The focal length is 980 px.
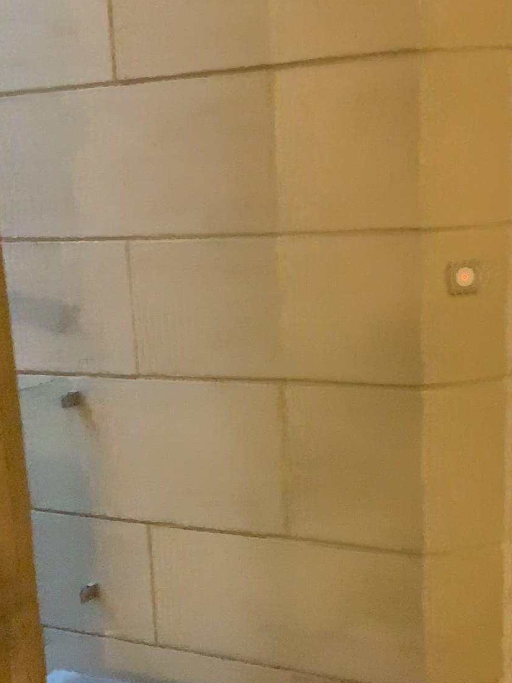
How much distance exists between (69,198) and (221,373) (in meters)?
0.65

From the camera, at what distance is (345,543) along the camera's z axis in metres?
2.56

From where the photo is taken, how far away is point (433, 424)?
95.8 inches

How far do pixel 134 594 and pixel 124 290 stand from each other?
91 cm

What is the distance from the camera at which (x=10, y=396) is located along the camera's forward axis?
2.15 metres

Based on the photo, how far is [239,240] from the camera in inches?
99.9

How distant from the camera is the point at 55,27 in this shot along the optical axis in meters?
2.66

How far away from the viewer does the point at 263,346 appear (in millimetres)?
2564

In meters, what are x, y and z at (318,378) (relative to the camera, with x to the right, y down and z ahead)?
(0.16, 0.10, 2.51)

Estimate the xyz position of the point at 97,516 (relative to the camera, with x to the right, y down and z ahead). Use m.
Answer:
(-0.47, 0.52, 2.89)

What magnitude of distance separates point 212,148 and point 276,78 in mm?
242

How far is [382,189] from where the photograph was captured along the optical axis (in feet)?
7.71

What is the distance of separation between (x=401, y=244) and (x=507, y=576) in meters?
0.96

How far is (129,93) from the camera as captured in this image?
2598 millimetres

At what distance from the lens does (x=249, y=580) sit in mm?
2707

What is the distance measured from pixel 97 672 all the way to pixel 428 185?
5.78 ft

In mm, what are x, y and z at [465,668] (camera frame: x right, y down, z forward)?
(564, 878, 2571)
